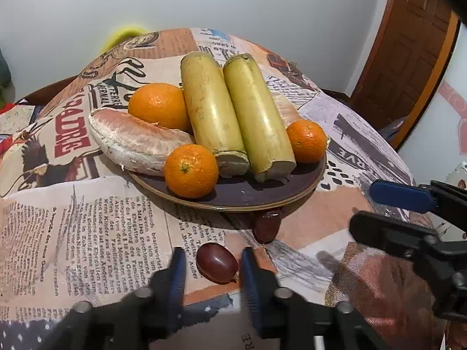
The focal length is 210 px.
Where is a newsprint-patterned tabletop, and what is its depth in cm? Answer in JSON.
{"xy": [79, 226], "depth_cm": 12.0}
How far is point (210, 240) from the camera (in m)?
0.14
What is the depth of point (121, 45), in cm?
40.5
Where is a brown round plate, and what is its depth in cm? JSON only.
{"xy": [248, 196], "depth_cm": 14.5}
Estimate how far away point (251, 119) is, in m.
0.14
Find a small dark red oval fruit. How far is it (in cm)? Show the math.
Position in the image: (217, 262)
Opposite edges: (196, 253), (236, 273)
Span in pixels = sqrt((236 - 196)**2 + (273 - 253)**2) = 45 px
True span ~ 2.6 cm
Distance = focal length * true span / span in pixels = 210 * 2.6 / 45 = 12.1 cm
